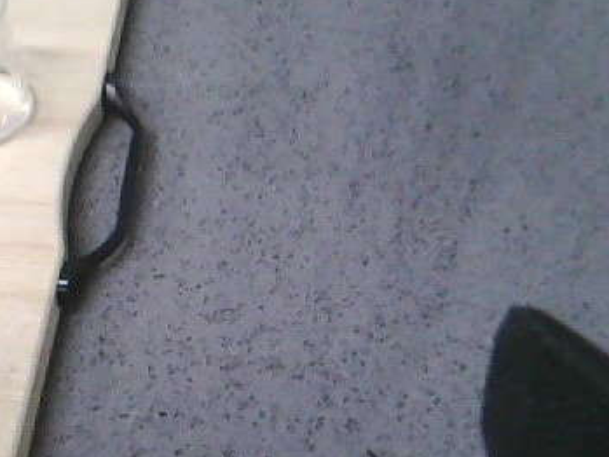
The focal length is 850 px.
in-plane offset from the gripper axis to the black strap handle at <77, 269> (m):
0.044 left; 0.088 down
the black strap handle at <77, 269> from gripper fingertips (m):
0.209
